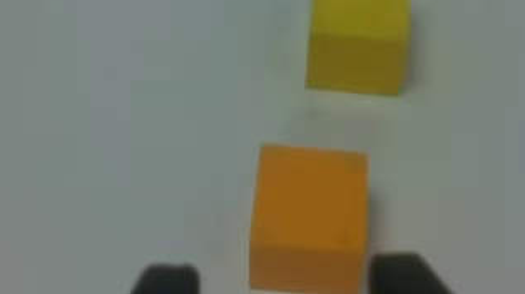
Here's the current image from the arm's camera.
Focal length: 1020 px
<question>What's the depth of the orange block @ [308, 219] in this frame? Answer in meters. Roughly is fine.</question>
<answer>0.36 m</answer>
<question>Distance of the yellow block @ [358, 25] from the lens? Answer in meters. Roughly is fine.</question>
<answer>0.41 m</answer>
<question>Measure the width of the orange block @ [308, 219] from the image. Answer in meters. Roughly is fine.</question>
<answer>0.04 m</answer>
